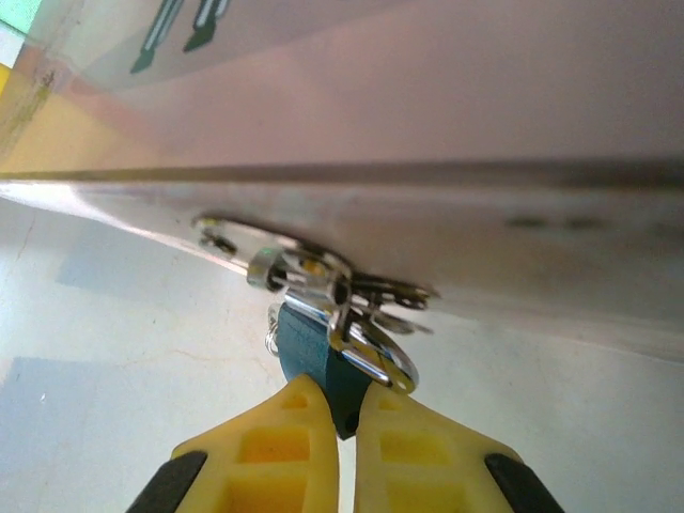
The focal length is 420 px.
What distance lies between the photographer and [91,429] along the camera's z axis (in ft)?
0.653

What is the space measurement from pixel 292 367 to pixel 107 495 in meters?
0.142

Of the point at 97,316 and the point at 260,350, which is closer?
the point at 260,350

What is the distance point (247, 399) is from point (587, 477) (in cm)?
10.1

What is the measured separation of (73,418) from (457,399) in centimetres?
20.5

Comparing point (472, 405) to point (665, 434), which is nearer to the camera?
point (665, 434)

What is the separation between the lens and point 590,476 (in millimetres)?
82

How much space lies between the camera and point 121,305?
0.709 ft

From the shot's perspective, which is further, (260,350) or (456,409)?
(260,350)

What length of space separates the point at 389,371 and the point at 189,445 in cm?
3.8

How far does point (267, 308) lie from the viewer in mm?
151

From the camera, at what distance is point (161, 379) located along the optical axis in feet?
0.578

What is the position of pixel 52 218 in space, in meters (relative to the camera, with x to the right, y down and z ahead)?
(-0.224, -0.030, 0.324)

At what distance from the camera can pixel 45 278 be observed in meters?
0.297

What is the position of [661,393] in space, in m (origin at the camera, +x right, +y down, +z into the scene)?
(0.061, 0.026, 0.079)

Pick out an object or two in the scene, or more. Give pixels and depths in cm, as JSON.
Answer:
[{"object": "padlock", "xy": [310, 344], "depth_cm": 8.9}]

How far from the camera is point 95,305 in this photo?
0.768 feet

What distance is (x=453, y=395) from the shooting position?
0.337ft
